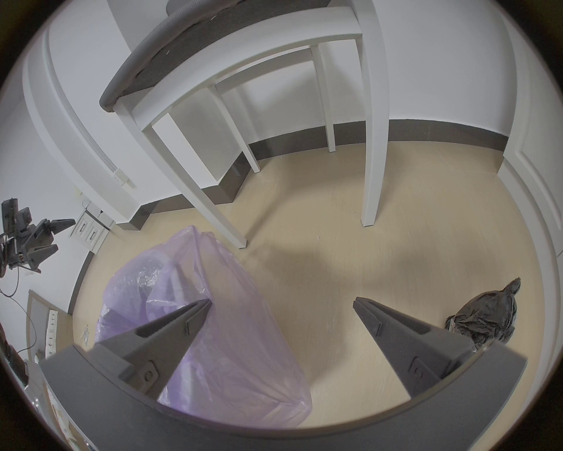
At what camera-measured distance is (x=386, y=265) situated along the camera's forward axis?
26.6cm

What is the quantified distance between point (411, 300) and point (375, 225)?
0.181m

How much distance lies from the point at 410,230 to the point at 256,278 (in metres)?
0.380

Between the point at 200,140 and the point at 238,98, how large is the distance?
0.246 m

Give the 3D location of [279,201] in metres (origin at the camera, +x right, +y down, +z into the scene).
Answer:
(-0.005, -0.078, 0.482)

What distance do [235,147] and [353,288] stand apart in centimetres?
63.7

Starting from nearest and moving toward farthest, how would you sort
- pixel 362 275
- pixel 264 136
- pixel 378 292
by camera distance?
pixel 378 292 → pixel 362 275 → pixel 264 136

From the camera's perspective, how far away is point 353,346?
206mm

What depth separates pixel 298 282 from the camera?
0.311 metres

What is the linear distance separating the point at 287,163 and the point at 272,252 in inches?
15.44

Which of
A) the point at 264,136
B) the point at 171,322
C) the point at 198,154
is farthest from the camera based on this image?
the point at 264,136

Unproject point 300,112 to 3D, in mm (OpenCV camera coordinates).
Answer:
(73, -432, 493)

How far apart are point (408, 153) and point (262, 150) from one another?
0.613m

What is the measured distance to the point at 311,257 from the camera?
336 mm

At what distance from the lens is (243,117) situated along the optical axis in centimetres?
54.1

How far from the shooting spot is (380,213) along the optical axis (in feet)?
1.105

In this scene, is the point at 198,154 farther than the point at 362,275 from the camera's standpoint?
Yes

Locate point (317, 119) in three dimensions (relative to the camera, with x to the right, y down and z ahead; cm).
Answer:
(13.9, -40.8, 50.3)

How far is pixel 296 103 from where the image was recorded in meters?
0.469

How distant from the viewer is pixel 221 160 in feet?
1.683

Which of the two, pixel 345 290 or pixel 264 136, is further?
pixel 264 136

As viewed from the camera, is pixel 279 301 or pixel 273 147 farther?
pixel 273 147

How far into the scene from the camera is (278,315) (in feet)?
0.930
